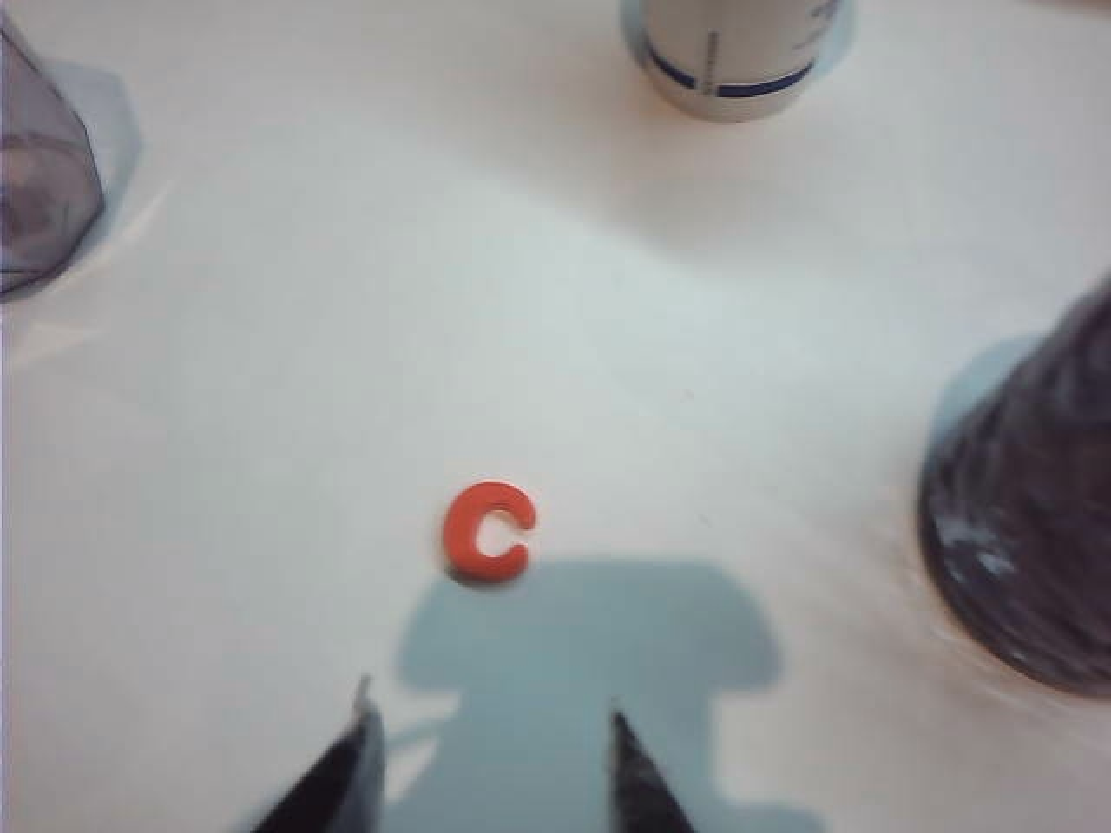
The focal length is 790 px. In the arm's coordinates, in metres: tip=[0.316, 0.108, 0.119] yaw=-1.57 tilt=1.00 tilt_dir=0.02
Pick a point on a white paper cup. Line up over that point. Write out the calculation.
White paper cup: pixel (726, 59)
Going straight down, the gripper lands at: (533, 754)
Offset right in the image ≈ 0.047 m
Offset up in the image ≈ 0.175 m
Image right, in the arm's axes = (cos(yaw), sin(yaw)) = (cos(-1.57), sin(-1.57)) = (0.001, -1.000)
Image up, in the arm's axes = (-sin(yaw), cos(yaw)) = (1.000, 0.001)
Move = offset right · image right + offset up · image up = 0.047 · (0.001, -1.000) + 0.175 · (1.000, 0.001) = (0.175, -0.047) m
Goal = tip + move = (0.316, 0.108) + (0.175, -0.047) = (0.491, 0.061) m
Distance to move = √(0.175² + (-0.047)²) = 0.181 m
Lined up before moving (within 0.02 m)? 0.181 ≥ 0.02, so no
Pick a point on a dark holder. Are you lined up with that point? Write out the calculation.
Dark holder: pixel (1016, 485)
Going straight down, the gripper lands at: (533, 754)
Offset right in the image ≈ 0.090 m
Offset up in the image ≈ 0.046 m
Image right, in the arm's axes = (cos(yaw), sin(yaw)) = (cos(-1.57), sin(-1.57)) = (0.001, -1.000)
Image up, in the arm's axes = (-sin(yaw), cos(yaw)) = (1.000, 0.001)
Move = offset right · image right + offset up · image up = 0.090 · (0.001, -1.000) + 0.046 · (1.000, 0.001) = (0.046, -0.090) m
Goal = tip + move = (0.316, 0.108) + (0.046, -0.090) = (0.362, 0.018) m
Distance to move = √(0.046² + (-0.090)²) = 0.101 m
Lined up (within 0.02 m)? 0.101 ≥ 0.02, so no
